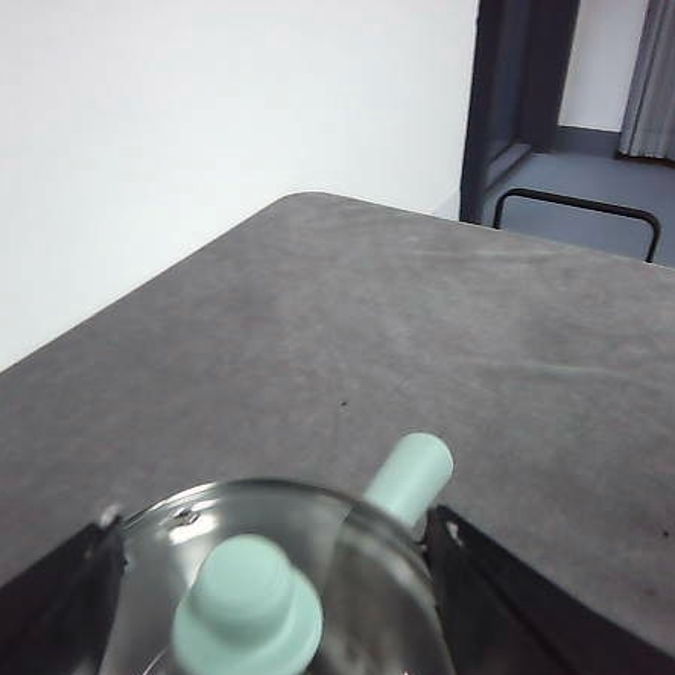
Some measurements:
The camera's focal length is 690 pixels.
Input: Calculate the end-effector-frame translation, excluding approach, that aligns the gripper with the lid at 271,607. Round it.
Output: Adjust 0.00m left and 0.08m down.
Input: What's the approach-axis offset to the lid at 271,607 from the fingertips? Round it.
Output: Estimated 0.07m.
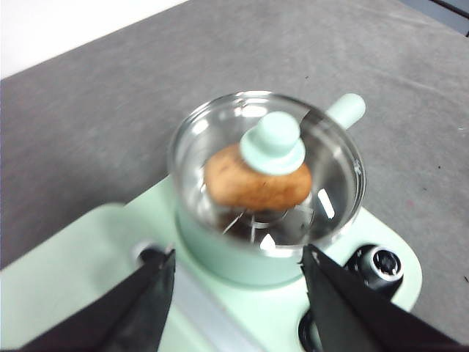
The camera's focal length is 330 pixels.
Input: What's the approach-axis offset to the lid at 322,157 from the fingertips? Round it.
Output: Estimated 0.19m.
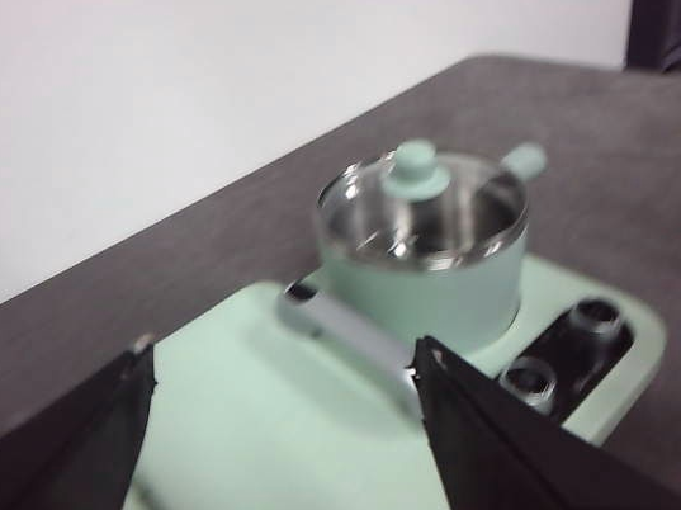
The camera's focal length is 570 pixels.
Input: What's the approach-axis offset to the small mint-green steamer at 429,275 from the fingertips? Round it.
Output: Estimated 0.24m.
